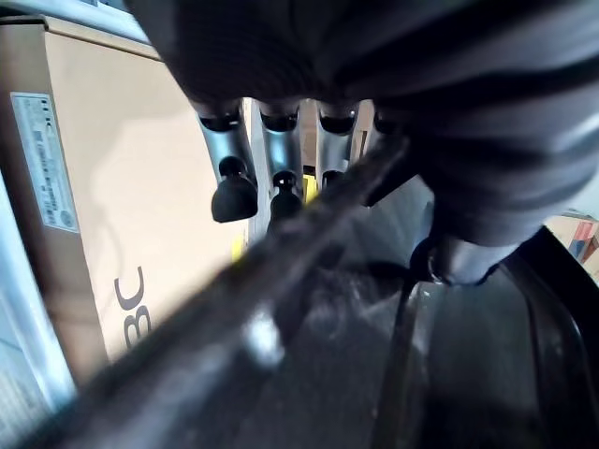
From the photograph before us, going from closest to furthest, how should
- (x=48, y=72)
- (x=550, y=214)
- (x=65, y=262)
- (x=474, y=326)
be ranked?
(x=550, y=214) → (x=474, y=326) → (x=48, y=72) → (x=65, y=262)

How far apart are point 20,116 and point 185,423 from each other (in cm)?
32.0

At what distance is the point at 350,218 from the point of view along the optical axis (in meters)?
0.079

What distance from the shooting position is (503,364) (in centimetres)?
10.2

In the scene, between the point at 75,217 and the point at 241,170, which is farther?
the point at 75,217

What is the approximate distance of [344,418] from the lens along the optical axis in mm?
90

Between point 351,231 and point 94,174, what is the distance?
0.947 feet

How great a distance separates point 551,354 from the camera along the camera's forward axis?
112mm

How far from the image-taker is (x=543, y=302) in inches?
4.81

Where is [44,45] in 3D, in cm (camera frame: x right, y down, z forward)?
(-20.8, -15.7, 22.1)

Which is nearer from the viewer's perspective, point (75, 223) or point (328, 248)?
point (328, 248)

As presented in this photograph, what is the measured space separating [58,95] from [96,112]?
29 mm

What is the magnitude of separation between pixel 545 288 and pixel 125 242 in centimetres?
35.0

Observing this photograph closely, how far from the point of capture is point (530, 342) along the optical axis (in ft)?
0.367

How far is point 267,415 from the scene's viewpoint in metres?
0.060

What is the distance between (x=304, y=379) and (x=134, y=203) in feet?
1.037

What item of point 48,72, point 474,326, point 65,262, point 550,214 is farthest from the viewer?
point 65,262

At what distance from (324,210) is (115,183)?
294 millimetres

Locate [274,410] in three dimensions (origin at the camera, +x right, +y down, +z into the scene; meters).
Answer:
(-0.007, 0.035, 0.062)

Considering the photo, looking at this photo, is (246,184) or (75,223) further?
(75,223)

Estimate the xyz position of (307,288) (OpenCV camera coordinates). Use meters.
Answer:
(0.000, 0.011, 0.070)

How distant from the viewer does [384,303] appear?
0.091m

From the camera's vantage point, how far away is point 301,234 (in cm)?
7.6
